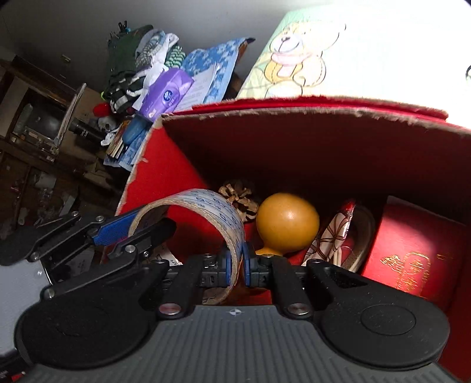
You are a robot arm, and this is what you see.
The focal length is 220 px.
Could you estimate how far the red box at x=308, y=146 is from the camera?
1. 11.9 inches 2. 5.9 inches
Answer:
2.
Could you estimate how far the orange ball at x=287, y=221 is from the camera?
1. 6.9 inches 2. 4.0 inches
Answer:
1.
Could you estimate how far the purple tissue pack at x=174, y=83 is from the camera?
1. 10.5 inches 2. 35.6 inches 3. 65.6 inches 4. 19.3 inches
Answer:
4.
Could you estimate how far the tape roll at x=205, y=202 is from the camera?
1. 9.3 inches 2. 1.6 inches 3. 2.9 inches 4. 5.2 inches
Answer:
4.
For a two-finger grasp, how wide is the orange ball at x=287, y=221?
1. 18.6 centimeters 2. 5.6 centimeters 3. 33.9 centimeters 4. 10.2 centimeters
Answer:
2.
